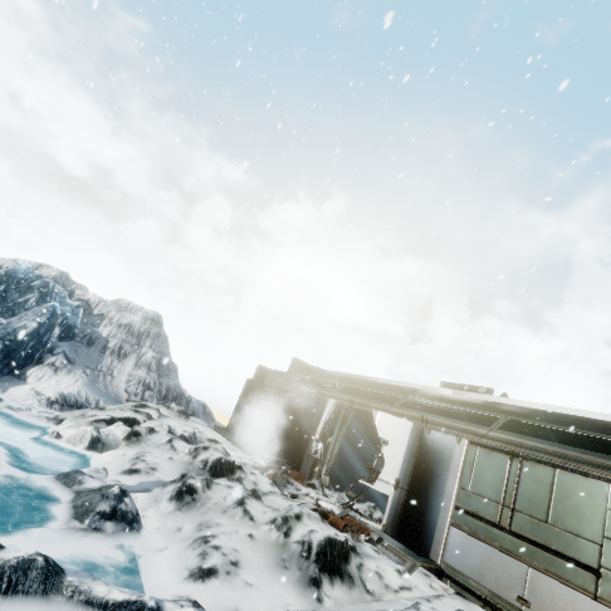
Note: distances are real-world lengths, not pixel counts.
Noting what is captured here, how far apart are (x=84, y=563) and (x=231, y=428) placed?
14.2 meters

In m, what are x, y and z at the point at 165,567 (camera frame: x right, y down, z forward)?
(-2.25, 4.26, 6.92)

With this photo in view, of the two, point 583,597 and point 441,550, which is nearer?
point 583,597

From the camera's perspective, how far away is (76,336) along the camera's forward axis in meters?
21.7

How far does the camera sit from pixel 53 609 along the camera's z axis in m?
5.14

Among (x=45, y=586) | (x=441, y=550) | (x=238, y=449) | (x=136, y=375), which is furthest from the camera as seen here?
(x=136, y=375)

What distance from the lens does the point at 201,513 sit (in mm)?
8787

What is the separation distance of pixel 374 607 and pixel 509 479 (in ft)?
11.7

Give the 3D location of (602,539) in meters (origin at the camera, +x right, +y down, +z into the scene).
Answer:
(4.88, 3.84, 6.51)

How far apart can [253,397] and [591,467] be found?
1508 centimetres

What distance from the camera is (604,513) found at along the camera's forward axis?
6.63 metres

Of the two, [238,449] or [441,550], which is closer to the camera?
[441,550]

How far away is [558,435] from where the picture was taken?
1244 cm

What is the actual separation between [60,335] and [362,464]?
700 inches

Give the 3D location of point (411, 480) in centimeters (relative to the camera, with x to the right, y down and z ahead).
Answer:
(275, 448, 1037)

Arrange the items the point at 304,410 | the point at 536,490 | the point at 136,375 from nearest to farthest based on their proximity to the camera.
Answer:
the point at 536,490
the point at 304,410
the point at 136,375

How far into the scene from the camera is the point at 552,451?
26.7 feet

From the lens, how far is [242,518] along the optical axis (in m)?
8.51

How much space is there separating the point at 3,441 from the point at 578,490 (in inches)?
524

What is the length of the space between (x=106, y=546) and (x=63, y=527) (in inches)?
30.6

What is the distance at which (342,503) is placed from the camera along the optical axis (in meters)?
12.0

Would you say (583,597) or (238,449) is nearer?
(583,597)

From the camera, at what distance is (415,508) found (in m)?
9.93
